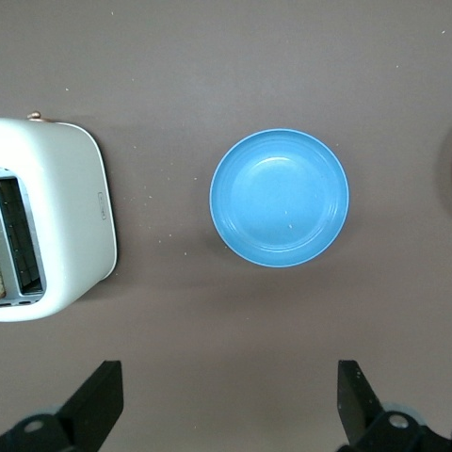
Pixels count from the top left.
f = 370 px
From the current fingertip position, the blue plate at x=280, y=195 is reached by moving 4.7 cm to the right, 8.0 cm up and 37.9 cm forward.
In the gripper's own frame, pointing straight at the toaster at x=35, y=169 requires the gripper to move up.
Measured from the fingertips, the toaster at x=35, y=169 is 32.5 cm away.
